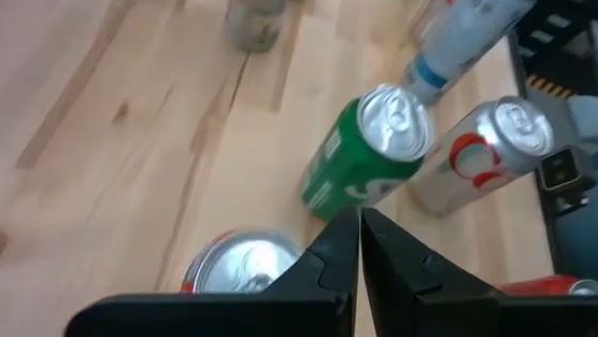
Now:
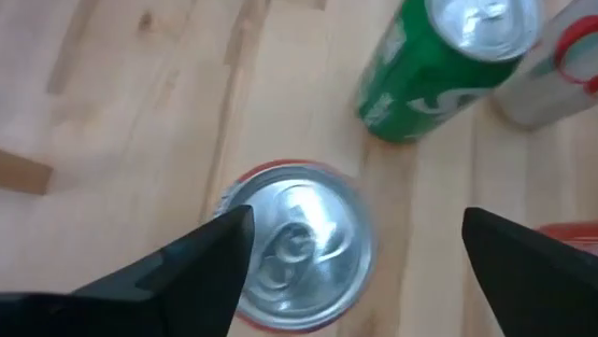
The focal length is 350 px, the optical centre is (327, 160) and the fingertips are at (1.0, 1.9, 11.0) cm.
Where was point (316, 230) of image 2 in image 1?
[272, 277]
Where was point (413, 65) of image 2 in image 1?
[347, 161]
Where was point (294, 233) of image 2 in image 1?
[257, 280]
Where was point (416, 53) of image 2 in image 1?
[349, 152]
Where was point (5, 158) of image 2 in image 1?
out of view
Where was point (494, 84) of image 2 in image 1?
[406, 177]
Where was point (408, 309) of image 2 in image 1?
out of view
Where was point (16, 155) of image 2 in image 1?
out of view
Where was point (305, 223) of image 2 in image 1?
[265, 273]
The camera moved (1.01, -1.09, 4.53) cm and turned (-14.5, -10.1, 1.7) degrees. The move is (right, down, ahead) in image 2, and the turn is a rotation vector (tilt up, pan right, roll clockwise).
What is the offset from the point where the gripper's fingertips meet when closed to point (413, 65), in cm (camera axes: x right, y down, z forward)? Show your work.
In image 1: (347, 161)
Lens distortion: small
Without the rotation = (347, 161) rotated by (14.5, 10.1, -1.7) degrees = (411, 68)
Parallax in y = 68 − 65 = 3 px, too small to triangulate
Depth by eye ≈ 16.3 cm
Right of the camera = (x − centre x) × depth / focal length = (413 − 327) × 16.3 / 350 = 4.0 cm
Down from the camera = (y − centre y) × depth / focal length = (65 − 160) × 16.3 / 350 = -4.4 cm
Offset = (right, down, depth) − fingertips = (4.0, -4.4, 16.3) − (1.0, 1.9, 11.0) = (3.0, -6.3, 5.3) cm
Between the fingers? no
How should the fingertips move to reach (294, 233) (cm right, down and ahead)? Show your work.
In image 1: (257, 280)
Lens distortion: small
Without the rotation = (257, 280) rotated by (14.5, 10.1, -1.7) degrees = (324, 187)
Parallax in y = 187 − 233 = -46 px
Pixels from centre = 187 − 160 = 27 px
Depth = (focal length × move down − pixels from centre × move ahead) / parallax = (350 × (-1.09) − 27 × 4.53) / (-46) = (-381.5 − 122.31) / (-46) = -503.81 / (-46) = 11.0 cm
Right of the camera = (x − centre x) × depth / focal length = (294 − 327) × 11.0 / 350 = -1.0 cm
Down from the camera = (y − centre y) × depth / focal length = (233 − 160) × 11.0 / 350 = 2.3 cm
Offset = (right, down, depth) − fingertips = (-1.0, 2.3, 11.0) − (1.0, 1.9, 11.0) = (-2.0, 0.4, 0.0) cm
Between the fingers? maybe
